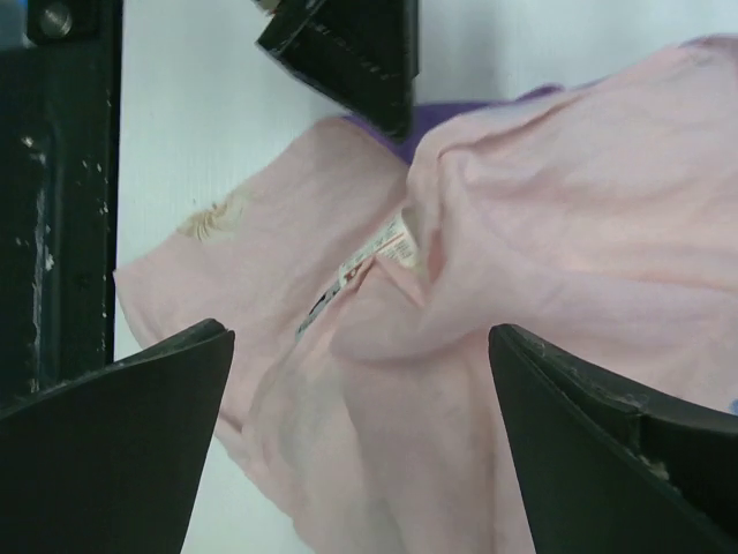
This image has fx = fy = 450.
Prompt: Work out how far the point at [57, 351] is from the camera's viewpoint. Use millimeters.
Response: 373 millimeters

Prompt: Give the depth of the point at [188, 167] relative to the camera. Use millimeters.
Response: 357 millimeters

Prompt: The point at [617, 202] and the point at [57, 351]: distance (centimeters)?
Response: 42.4 centimeters

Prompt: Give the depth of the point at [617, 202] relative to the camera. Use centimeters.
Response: 24.5 centimeters

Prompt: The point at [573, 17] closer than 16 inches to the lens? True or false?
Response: true

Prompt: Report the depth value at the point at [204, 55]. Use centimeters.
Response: 35.7 centimeters

